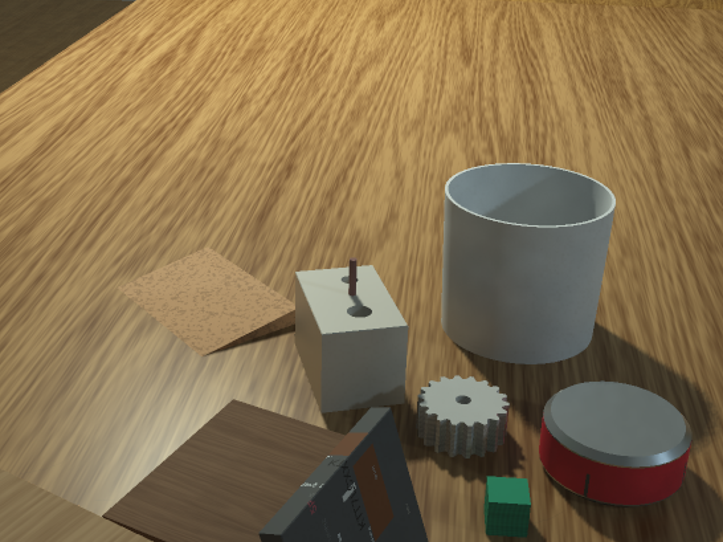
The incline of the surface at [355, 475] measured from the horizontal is 72°.
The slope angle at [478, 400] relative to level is 0°.
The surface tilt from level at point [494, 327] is 88°.
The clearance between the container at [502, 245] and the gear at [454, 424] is 64 mm.
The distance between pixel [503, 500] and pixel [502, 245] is 192 mm.
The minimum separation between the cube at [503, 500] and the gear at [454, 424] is 46 mm.
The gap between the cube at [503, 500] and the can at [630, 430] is 30 mm.
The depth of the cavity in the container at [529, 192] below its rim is 103 mm.
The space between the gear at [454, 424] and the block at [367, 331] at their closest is 17 mm.
